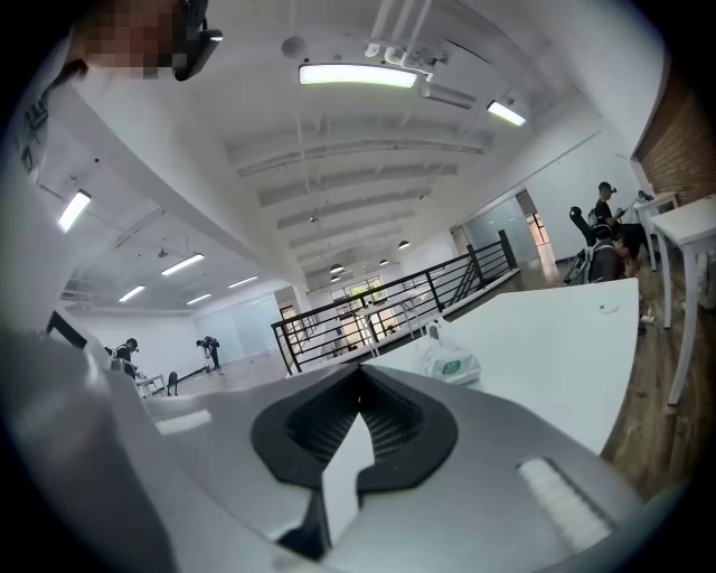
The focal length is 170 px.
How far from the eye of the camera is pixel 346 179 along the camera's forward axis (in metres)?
3.14

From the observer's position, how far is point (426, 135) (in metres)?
2.37

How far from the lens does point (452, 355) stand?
10.36 inches

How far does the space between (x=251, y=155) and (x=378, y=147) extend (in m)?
2.00

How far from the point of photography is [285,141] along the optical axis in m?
1.76

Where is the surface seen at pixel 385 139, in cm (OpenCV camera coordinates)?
(40.0, -237.6, 227.6)

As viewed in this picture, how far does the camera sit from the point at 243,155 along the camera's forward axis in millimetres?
1653

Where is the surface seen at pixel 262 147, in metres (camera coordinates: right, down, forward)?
(-1.314, -1.808, 1.687)

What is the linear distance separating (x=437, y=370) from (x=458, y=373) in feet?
0.12

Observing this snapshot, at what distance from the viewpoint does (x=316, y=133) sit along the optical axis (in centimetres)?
183.0

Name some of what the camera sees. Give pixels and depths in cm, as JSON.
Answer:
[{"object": "pack", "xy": [450, 364], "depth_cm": 25.3}]

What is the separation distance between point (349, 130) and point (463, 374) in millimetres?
2934

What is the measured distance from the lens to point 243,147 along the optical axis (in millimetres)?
1544

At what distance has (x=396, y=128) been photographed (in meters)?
2.11

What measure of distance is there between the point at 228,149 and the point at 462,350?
112.65 inches
